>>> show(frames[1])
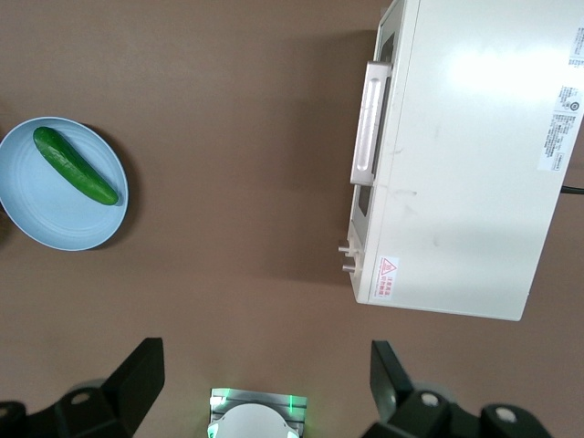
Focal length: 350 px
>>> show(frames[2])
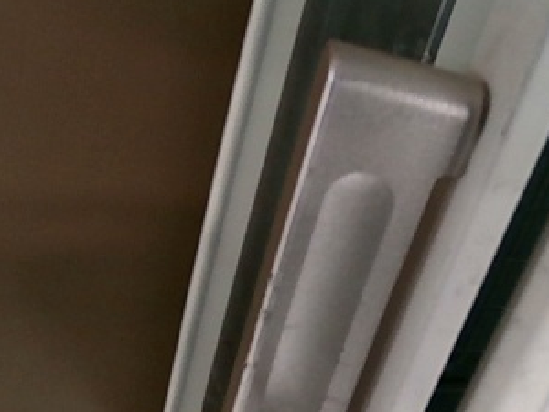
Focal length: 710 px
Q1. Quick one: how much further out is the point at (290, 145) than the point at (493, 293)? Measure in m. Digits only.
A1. 0.102

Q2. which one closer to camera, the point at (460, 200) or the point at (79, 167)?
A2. point at (460, 200)

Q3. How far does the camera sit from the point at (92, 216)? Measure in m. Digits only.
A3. 0.309

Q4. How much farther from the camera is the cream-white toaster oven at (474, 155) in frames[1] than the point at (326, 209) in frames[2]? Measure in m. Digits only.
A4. 0.261

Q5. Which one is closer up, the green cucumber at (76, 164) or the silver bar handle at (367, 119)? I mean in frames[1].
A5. silver bar handle

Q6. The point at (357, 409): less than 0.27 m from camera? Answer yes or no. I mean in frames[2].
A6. yes

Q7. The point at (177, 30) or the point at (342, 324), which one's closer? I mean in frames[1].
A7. point at (177, 30)

